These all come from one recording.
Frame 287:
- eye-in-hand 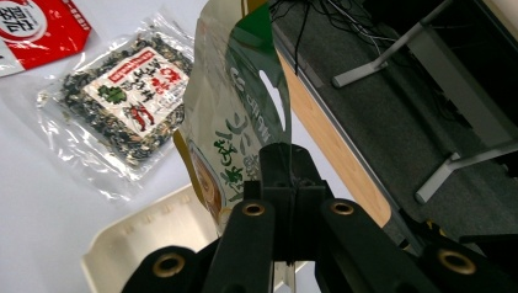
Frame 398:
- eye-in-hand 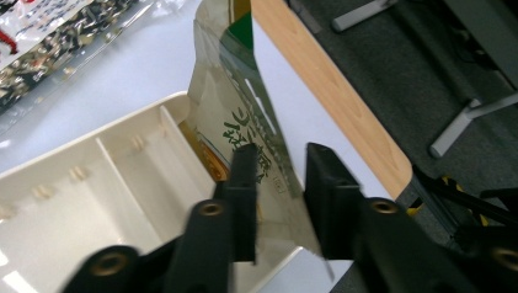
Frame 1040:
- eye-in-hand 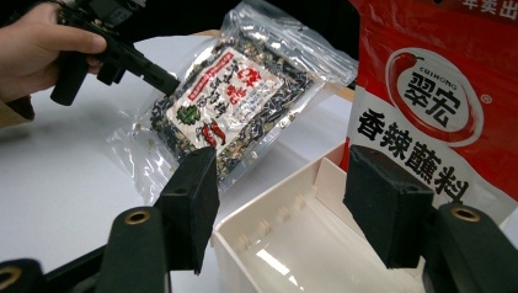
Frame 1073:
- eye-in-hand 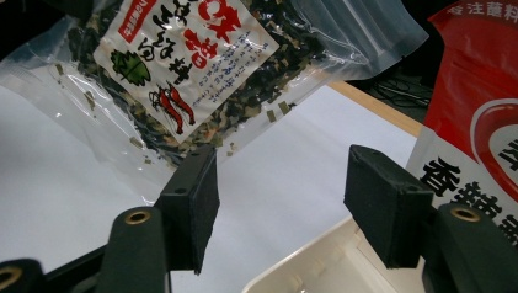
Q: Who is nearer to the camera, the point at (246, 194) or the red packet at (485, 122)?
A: The red packet at (485, 122)
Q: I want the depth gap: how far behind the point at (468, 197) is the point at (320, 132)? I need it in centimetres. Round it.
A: About 20 cm
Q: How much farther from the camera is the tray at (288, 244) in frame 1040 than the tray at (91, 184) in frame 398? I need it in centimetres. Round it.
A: 4 cm
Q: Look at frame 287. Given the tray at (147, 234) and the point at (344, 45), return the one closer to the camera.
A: The tray at (147, 234)
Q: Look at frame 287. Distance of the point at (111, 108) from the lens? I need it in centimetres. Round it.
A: About 35 cm
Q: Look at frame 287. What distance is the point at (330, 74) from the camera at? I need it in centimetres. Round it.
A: About 156 cm
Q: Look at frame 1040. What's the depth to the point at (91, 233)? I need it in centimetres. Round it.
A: About 26 cm
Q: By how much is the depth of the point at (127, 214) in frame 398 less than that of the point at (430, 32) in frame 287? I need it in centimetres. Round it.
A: 119 cm
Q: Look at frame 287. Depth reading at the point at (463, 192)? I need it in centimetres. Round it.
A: About 159 cm
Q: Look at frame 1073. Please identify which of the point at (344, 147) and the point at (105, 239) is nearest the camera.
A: The point at (105, 239)
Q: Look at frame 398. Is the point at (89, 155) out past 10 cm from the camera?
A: Yes
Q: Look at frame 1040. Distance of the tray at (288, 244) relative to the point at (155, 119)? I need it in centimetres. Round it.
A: About 24 cm
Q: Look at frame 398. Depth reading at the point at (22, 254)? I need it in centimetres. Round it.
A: About 19 cm
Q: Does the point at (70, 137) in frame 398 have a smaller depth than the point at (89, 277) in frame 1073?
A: No
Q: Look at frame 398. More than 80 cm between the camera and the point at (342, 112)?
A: No
